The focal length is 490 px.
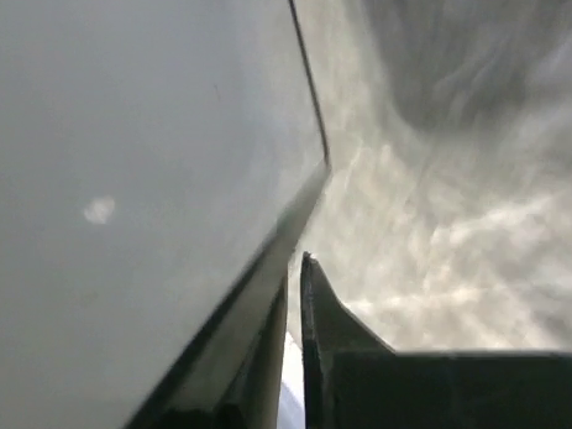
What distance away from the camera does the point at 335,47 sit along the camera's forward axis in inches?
8.71

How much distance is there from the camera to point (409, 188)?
0.700ft

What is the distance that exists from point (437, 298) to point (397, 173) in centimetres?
6.2

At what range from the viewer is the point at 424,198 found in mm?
208

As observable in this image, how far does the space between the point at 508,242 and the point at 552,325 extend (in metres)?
0.035

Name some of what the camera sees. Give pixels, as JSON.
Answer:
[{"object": "board", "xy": [90, 160]}]

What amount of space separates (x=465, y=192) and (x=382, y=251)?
69mm

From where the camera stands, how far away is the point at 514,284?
184mm

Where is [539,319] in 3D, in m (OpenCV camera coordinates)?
(0.096, 0.040, 0.179)

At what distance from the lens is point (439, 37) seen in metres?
0.172

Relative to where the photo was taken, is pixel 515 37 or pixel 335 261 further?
pixel 335 261

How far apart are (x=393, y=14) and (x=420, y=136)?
4.9 centimetres

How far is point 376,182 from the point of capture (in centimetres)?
23.2

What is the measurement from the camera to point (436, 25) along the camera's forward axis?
17.1 centimetres

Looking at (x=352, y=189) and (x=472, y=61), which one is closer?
(x=472, y=61)

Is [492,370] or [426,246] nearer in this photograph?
[492,370]

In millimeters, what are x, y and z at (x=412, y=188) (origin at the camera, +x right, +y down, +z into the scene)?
(56, -12, 213)

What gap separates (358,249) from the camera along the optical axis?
0.265 meters
